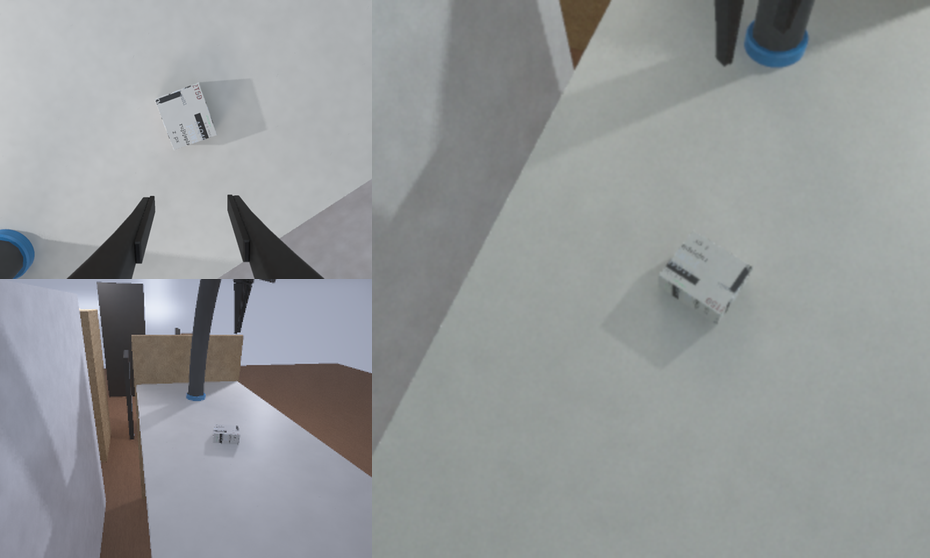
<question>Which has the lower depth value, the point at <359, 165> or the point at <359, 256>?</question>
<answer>The point at <359, 165></answer>
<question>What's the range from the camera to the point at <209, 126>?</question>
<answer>42.1 cm</answer>
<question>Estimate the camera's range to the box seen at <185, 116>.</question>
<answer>41.8 cm</answer>
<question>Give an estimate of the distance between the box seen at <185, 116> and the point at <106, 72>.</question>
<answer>14.1 cm</answer>
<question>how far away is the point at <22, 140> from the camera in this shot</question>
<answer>46.5 cm</answer>
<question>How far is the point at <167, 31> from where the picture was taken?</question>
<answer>42.4 cm</answer>
